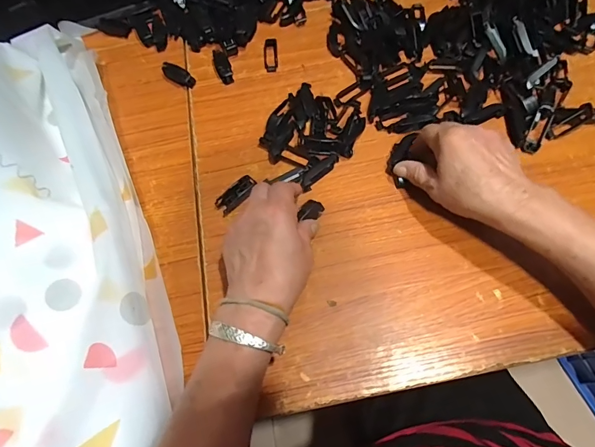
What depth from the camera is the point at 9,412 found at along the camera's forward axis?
324 millimetres

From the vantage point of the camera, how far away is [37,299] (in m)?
0.366

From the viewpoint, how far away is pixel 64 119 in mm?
426

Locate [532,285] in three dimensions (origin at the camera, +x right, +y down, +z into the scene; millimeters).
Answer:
(225, 59, 362)

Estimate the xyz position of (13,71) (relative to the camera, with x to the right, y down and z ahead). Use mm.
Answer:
(-342, -183, 456)

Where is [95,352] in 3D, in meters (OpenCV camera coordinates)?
(-0.177, 0.113, 0.331)

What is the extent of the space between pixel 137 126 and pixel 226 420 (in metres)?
0.361

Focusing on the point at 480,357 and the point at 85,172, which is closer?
the point at 480,357

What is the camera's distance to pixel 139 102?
489 millimetres

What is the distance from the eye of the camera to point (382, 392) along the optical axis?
333 millimetres

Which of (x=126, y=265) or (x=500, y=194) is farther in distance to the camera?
(x=126, y=265)

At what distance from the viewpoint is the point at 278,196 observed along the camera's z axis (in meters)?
0.335

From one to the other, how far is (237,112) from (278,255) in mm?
239

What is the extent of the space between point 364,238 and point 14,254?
1.132ft

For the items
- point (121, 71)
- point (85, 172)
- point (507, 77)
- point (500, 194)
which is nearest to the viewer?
point (500, 194)

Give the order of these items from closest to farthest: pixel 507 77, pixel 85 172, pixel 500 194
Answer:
pixel 500 194
pixel 85 172
pixel 507 77

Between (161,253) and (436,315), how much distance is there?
0.281 meters

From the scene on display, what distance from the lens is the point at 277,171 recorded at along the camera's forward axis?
435 mm

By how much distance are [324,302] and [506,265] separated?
0.600ft

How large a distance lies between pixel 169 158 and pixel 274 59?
0.193 meters

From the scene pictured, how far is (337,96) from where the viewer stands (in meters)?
0.466

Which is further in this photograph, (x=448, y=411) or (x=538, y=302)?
(x=448, y=411)

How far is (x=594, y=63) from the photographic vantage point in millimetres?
466
